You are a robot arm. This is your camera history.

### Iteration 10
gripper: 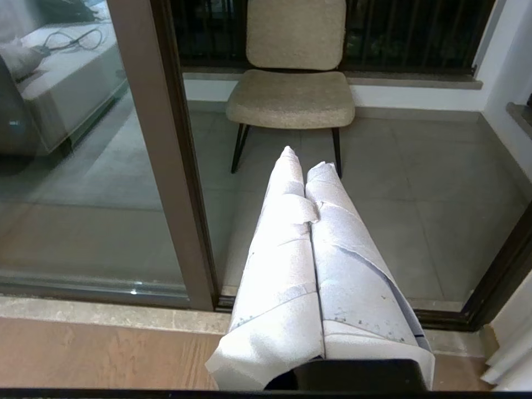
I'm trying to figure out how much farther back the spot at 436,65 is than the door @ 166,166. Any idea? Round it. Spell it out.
one hundred thirty-eight centimetres
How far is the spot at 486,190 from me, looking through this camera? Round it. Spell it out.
one hundred eighty-six centimetres
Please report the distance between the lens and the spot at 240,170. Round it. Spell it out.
one hundred ninety-nine centimetres

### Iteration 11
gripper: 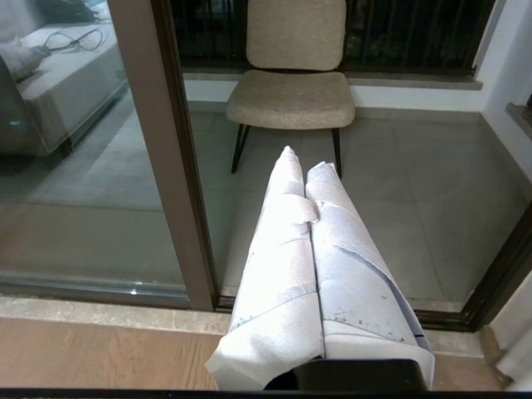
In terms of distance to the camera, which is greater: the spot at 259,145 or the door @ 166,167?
the spot at 259,145
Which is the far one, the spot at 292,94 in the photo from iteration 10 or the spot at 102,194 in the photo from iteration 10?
the spot at 292,94 in the photo from iteration 10
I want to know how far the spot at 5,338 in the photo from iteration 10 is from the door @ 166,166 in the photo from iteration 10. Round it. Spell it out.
ninety-six centimetres
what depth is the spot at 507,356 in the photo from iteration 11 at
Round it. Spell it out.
one hundred seven centimetres
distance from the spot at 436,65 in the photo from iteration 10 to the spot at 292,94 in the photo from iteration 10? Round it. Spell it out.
one hundred nine centimetres
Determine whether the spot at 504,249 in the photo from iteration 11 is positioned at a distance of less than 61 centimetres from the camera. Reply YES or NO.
NO
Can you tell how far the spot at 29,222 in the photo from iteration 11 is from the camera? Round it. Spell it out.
one hundred fourteen centimetres
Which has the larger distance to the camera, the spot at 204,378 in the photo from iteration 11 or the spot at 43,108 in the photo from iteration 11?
the spot at 204,378 in the photo from iteration 11
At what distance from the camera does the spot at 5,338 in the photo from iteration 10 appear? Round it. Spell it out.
one hundred twenty-seven centimetres
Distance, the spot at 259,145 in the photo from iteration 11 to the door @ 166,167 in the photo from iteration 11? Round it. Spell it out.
one hundred twenty-eight centimetres
